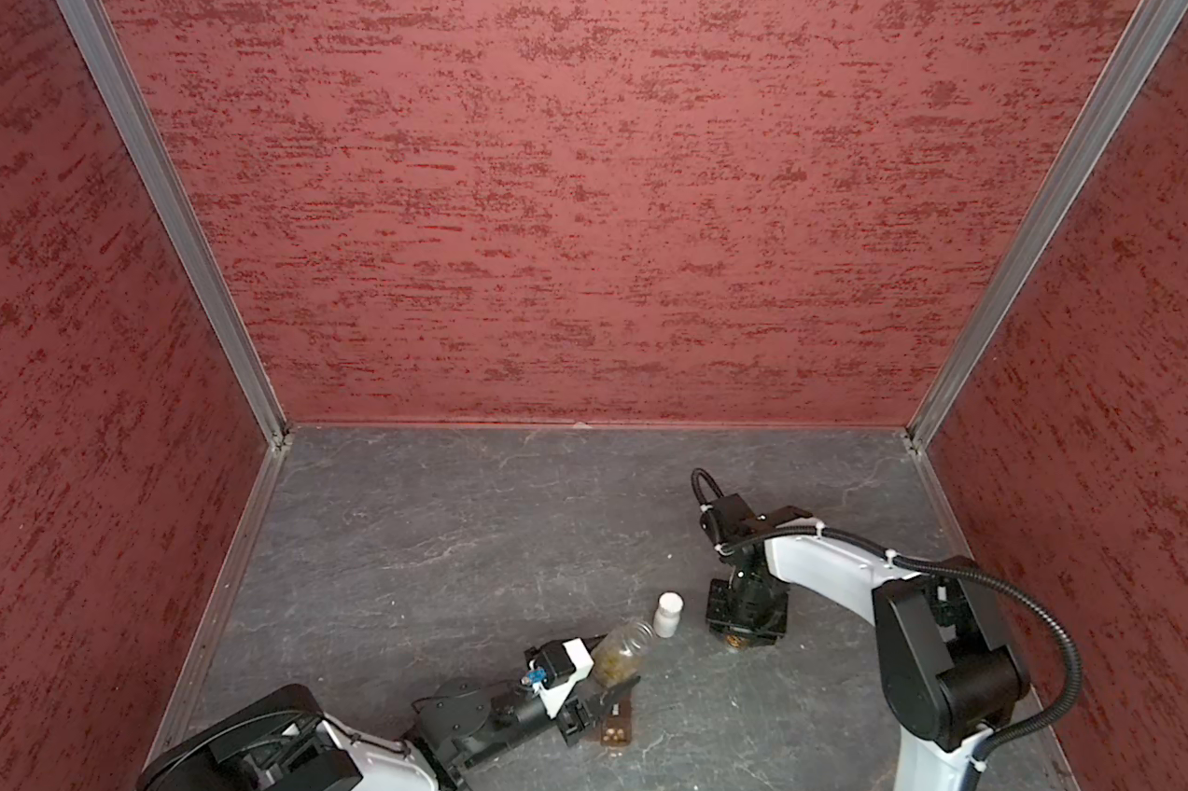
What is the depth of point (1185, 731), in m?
0.740
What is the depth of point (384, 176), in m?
0.904
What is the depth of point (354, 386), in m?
1.208
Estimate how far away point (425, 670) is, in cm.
94.9
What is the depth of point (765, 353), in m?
1.135
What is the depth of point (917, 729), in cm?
54.5
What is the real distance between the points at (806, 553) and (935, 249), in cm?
60.5
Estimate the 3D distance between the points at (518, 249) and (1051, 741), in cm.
101.9
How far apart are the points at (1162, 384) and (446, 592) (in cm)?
93.9
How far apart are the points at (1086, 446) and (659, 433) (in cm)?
62.3
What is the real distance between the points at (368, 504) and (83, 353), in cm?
45.5
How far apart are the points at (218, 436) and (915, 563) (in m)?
1.019
